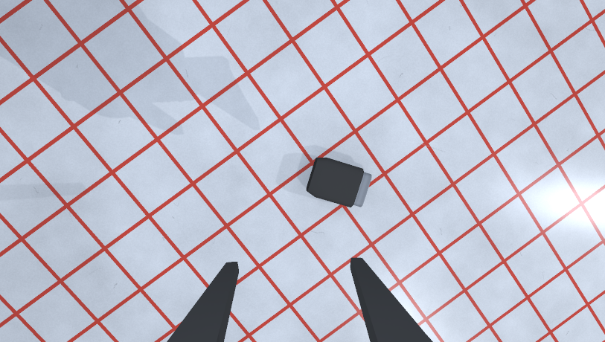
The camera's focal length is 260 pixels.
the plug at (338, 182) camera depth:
16.1 centimeters.
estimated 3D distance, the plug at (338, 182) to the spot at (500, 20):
15.2 centimeters.
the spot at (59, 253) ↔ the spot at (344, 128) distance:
19.9 centimeters.
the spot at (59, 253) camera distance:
16.1 centimeters.
